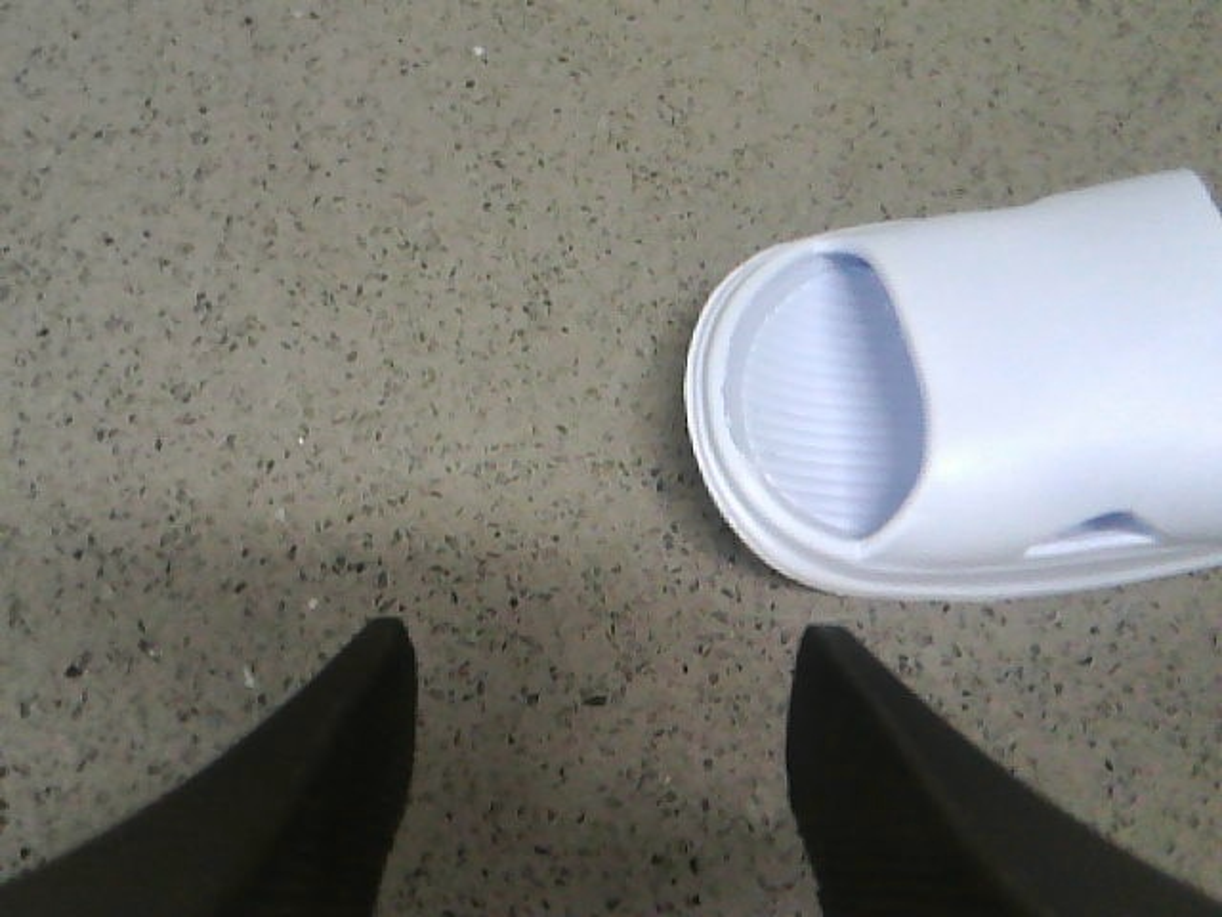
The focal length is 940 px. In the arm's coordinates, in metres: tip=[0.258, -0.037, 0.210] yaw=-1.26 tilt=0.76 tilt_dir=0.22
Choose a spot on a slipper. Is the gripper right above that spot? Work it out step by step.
Slipper: at (961, 405)
Spot straight below the gripper: (554, 743)
Offset right in the picture: about 0.082 m
Offset up in the picture: about 0.069 m
Picture right, in the arm's axes = (cos(yaw), sin(yaw)) = (cos(-1.26), sin(-1.26)) = (0.306, -0.952)
Picture up, in the arm's axes = (-sin(yaw), cos(yaw)) = (0.952, 0.306)
Move = offset right * picture right + offset up * picture up = 0.082 * (0.306, -0.952) + 0.069 * (0.952, 0.306) = (0.091, -0.057) m
Target = tip + move = (0.258, -0.037) + (0.091, -0.057) = (0.349, -0.094) m
Length of the move = sqrt(0.091^2 + (-0.057)^2) = 0.107 m
Lined up (within 0.02 m)? 0.107 >= 0.02, so no
